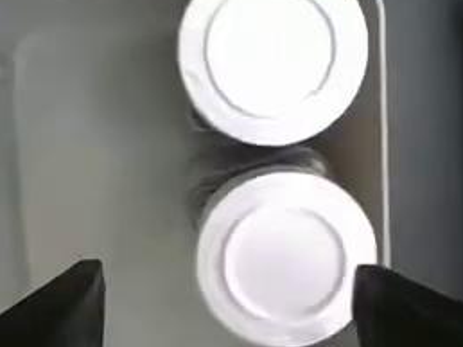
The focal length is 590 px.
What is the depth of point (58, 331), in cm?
7.7
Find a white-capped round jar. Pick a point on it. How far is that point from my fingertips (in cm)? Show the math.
Where the fingertips would meet: pixel (235, 289), depth: about 10.9 cm
White-capped round jar: pixel (271, 29), depth: about 14.1 cm
Forward = object depth - fingertip depth = 14.1 - 10.9 = 3.2 cm
Right of the fingertips: about 1.2 cm
Down from the fingertips: about -5.7 cm
Total distance = sqrt(forward^2 + right^2 + down^2) = sqrt(3.2^2 + 1.2^2 + (-5.7)^2) = 6.6 cm
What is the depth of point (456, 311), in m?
0.08
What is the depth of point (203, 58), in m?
0.14
